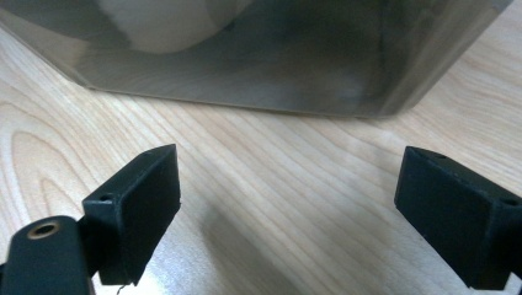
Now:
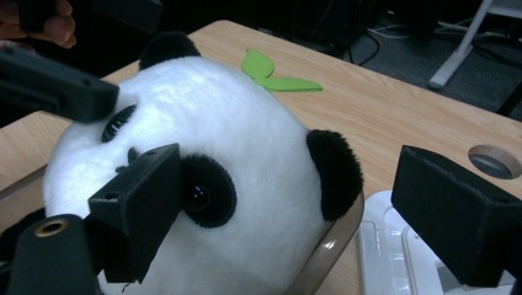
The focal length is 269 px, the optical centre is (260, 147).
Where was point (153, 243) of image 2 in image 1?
on the gripper
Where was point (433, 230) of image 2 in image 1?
on the gripper
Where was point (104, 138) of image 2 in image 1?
moved
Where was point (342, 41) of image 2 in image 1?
out of view
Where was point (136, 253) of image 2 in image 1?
on the gripper
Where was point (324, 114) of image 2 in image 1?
out of view
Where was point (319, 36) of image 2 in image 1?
out of view
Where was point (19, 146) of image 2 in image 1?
out of view
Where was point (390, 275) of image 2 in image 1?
out of view
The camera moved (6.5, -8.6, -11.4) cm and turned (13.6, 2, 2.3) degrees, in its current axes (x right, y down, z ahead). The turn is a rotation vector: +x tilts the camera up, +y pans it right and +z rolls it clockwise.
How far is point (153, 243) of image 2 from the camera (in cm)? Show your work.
Match in image 1: it moves with the camera, so can't triangulate
Depth by eye ≈ 7.2 cm
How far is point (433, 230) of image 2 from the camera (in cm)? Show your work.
Match in image 1: it moves with the camera, so can't triangulate
Depth by eye ≈ 7.5 cm
